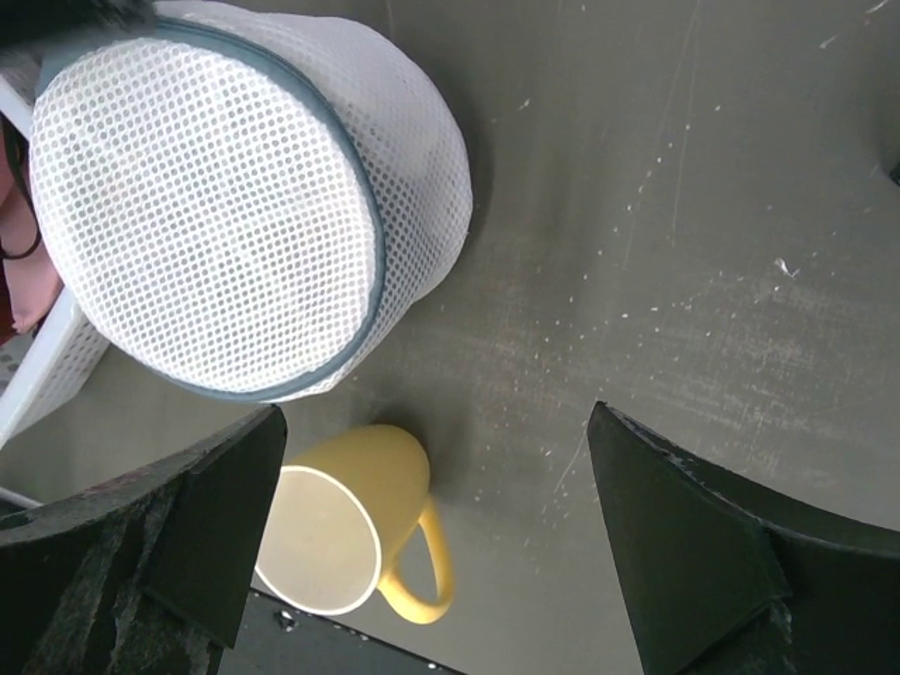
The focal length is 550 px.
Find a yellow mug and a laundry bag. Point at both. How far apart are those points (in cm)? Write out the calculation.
Yellow mug: pixel (352, 499), depth ≈ 29.1 cm
Laundry bag: pixel (251, 183), depth ≈ 22.5 cm
Offset in the image plane ≈ 15.1 cm
Depth offset = 29.1 − 22.5 = 6.6 cm
Straight-line distance = √(offset in the image plane² + depth offset²) = √(15.1² + 6.6²) = 16.5 cm
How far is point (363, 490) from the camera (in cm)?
27.1
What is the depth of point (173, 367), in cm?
26.1
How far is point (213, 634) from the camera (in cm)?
10.2
